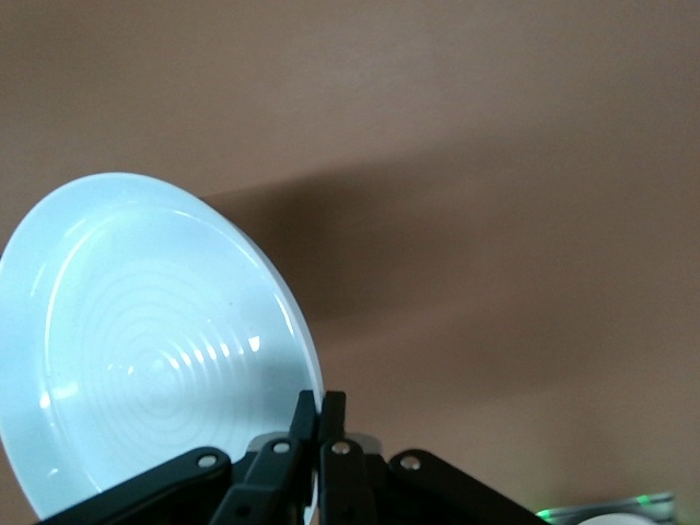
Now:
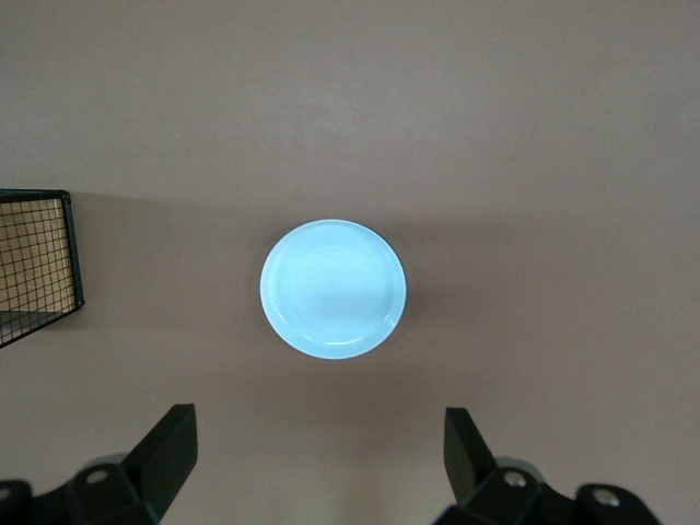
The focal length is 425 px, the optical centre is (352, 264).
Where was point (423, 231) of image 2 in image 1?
[619, 113]
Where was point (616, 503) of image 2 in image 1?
on the gripper
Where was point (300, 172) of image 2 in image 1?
[451, 89]
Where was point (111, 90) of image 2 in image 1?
[214, 66]
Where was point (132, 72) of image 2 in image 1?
[232, 37]
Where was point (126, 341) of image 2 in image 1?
hidden
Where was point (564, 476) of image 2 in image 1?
out of view
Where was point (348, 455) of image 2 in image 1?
[571, 398]
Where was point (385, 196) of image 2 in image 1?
[562, 85]
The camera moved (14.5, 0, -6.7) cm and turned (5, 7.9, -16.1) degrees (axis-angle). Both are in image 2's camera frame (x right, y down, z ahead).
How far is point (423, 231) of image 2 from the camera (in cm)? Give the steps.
Match in image 1: (619, 113)
Lens distortion: small
With the camera's turn undone = (619, 113) rotated by (-5, -7.9, 16.1) degrees = (563, 227)
Shift in x = 563 - 423 = 140 px
Pixels from centre = 563 - 352 = 211 px
Depth = (focal length * move right - pixels from centre * move ahead) / shift = (425 * 14.5 - 211 * (-6.7)) / 140 = (6162.5 - (-1413.7)) / 140 = 7576.2 / 140 = 54.1 cm
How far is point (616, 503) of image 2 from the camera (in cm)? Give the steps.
Match in image 1: it moves with the camera, so can't triangulate
Depth by eye ≈ 9.3 cm
